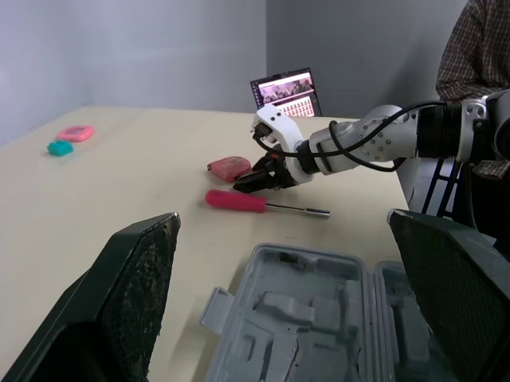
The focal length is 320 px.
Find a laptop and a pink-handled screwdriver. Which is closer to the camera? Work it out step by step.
Laptop: pixel (289, 91), depth ≈ 104.2 cm
Pink-handled screwdriver: pixel (224, 199), depth ≈ 43.4 cm
Compare the depths: 43.4 < 104.2
Closer: pink-handled screwdriver
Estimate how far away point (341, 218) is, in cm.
40.3
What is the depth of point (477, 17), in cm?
84.1
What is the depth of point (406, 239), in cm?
9.0
